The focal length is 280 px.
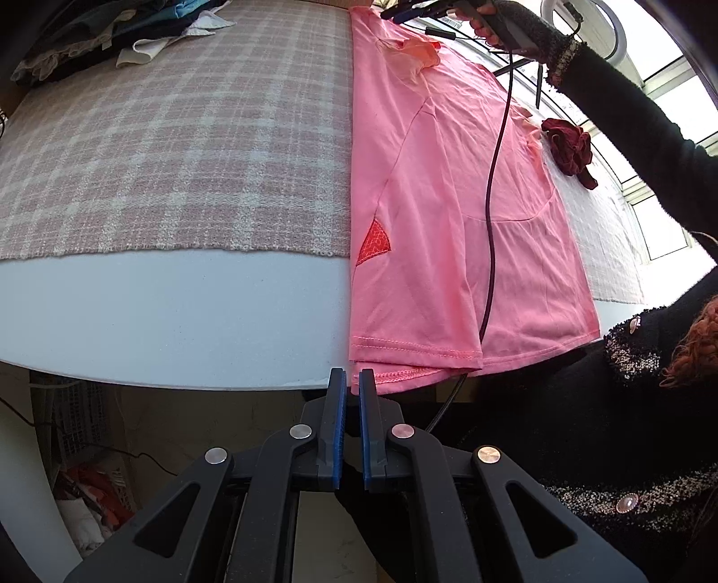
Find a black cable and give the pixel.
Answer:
(490, 179)

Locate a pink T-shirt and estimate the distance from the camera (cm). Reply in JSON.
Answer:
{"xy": [448, 202], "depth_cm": 20.3}

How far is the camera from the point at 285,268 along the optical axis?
158 millimetres

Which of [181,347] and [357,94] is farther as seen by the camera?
[357,94]

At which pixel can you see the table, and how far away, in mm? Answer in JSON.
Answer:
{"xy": [157, 314], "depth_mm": 124}

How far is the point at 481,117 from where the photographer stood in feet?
0.952

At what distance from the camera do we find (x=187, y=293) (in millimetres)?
134

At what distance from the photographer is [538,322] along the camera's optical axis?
0.756 feet

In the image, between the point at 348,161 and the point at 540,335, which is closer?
the point at 348,161

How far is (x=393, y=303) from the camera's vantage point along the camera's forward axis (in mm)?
173

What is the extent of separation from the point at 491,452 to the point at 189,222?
0.608 ft

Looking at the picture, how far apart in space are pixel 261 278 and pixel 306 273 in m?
0.027

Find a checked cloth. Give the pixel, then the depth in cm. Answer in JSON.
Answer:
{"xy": [157, 134], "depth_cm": 13.9}

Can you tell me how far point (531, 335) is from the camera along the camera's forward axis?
0.739 feet

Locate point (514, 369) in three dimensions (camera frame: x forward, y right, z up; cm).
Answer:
(21.1, 14.1, -6.0)

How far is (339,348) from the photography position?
160 mm

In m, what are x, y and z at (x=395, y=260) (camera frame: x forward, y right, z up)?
(0.178, 0.026, 0.028)

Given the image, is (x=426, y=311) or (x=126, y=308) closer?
(x=126, y=308)

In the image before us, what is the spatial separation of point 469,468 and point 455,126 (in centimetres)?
32.0

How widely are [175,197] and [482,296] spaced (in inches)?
9.35

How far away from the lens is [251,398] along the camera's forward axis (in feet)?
1.753
